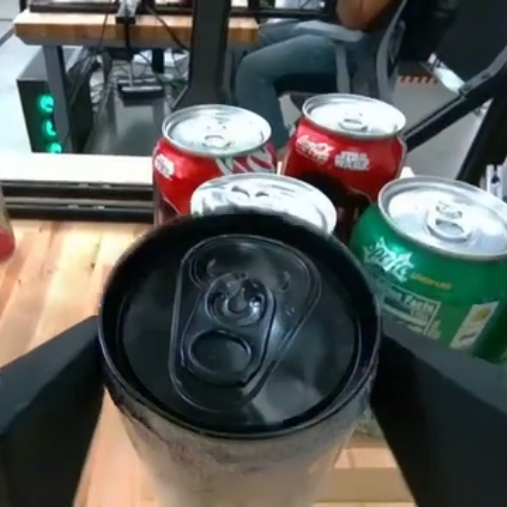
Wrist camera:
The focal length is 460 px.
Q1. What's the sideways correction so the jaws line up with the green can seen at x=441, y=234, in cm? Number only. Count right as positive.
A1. 8.2

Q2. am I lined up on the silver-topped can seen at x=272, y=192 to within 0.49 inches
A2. No

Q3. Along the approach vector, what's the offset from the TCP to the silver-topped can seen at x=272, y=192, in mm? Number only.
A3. 82

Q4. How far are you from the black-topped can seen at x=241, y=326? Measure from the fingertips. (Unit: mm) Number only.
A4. 20

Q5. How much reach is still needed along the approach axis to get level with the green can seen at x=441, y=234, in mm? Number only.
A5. 67

